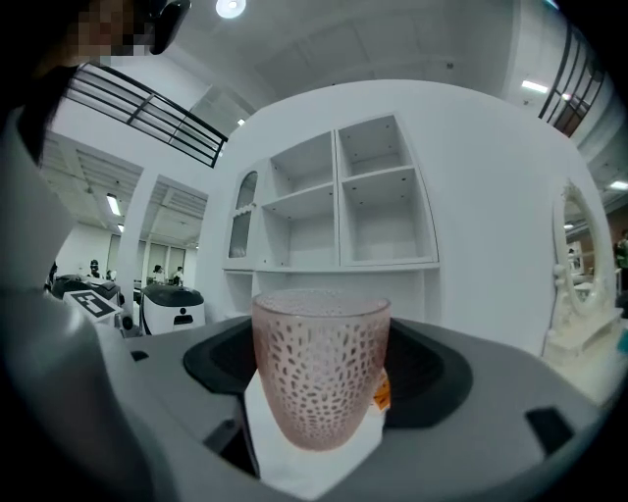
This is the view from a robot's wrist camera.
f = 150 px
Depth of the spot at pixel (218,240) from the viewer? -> The camera is 1364 millimetres from the spot at pixel (218,240).
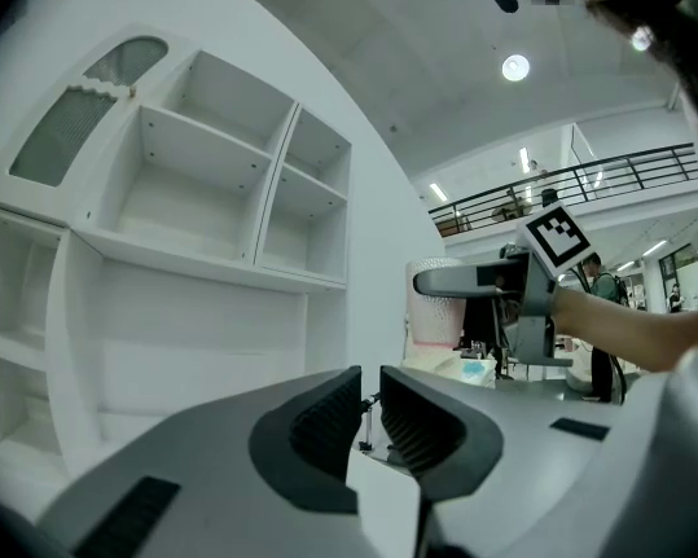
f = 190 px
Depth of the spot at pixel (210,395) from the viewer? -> The camera is 501 millimetres from the spot at pixel (210,395).
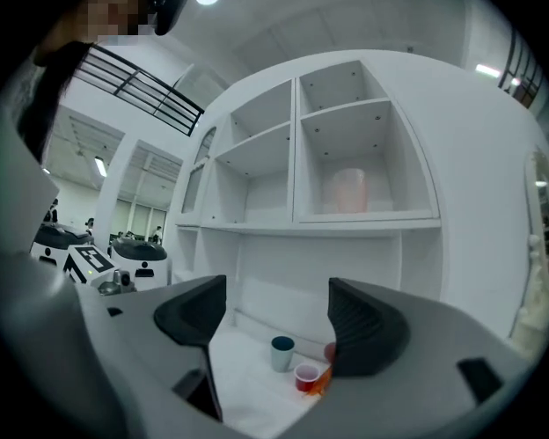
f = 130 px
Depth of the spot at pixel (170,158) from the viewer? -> The camera is 1701 millimetres from the spot at pixel (170,158).
